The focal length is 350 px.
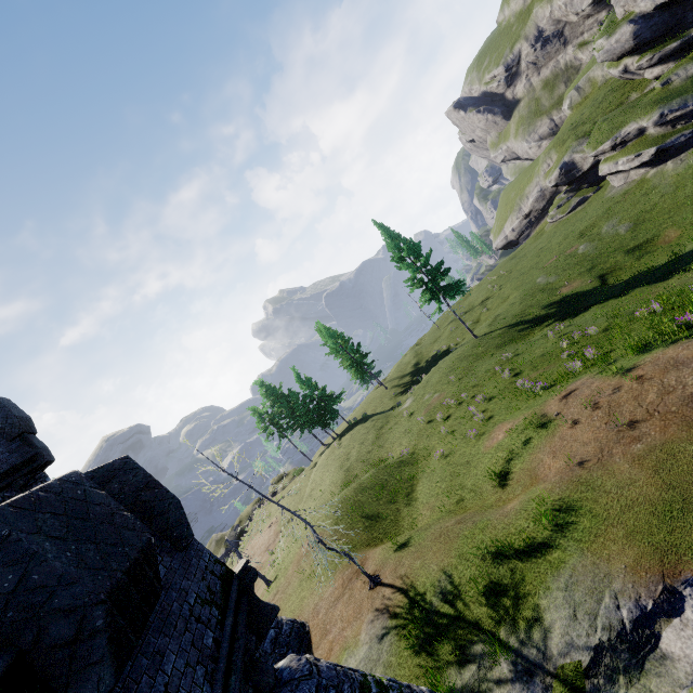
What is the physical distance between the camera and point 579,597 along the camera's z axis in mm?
8422

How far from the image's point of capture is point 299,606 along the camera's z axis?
16.6 meters

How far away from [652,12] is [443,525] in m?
49.2

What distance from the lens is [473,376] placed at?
26.9m

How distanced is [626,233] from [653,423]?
29081 millimetres

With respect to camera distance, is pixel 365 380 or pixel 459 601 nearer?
pixel 459 601

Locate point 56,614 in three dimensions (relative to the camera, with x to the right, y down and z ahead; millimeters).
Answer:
(-2527, 2338, 3023)

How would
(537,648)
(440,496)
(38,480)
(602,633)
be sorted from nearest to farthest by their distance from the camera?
1. (602,633)
2. (537,648)
3. (38,480)
4. (440,496)

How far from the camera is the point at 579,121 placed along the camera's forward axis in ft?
148

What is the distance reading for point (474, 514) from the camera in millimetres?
13648

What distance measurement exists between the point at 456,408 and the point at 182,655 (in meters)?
22.4

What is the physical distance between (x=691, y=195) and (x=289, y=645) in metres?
41.7

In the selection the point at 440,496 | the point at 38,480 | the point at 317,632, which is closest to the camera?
the point at 38,480

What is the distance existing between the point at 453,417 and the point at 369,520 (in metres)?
8.83

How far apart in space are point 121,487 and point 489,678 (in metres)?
9.45

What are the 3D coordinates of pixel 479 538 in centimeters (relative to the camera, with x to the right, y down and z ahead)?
(455, 660, 1190)

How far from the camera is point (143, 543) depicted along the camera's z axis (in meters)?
4.11

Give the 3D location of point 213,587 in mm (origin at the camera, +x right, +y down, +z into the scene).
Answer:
(-2230, 4050, 5824)

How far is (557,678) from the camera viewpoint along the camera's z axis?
7.48 m

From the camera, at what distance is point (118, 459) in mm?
5957

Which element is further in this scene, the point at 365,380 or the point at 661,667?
the point at 365,380

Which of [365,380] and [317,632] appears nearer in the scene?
[317,632]

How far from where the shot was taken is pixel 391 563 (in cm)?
1406
